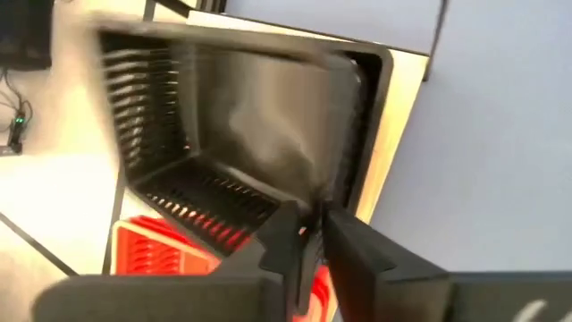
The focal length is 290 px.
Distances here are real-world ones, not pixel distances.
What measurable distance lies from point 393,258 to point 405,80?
155 mm

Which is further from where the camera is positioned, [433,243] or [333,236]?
[433,243]

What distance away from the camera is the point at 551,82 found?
191 mm

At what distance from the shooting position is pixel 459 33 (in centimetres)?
20.9

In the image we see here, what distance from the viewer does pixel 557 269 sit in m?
0.199

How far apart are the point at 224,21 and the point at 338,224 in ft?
0.701

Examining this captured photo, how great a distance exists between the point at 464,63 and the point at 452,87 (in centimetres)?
1.8

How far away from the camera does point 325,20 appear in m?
0.247

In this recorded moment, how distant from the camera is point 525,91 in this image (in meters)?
0.197

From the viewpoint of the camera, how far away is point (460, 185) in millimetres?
218

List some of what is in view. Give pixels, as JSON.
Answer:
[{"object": "held basket", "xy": [241, 116]}]

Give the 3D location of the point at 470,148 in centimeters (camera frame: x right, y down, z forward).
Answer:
(13.5, -1.2, 21.3)

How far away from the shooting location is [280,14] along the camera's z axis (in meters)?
0.263

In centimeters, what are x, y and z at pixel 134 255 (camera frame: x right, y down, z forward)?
(-11.6, 6.9, 21.7)

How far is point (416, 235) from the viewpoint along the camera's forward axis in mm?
234

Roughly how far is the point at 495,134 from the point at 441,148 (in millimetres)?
36

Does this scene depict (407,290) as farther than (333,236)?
No

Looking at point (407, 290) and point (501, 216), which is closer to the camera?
point (407, 290)
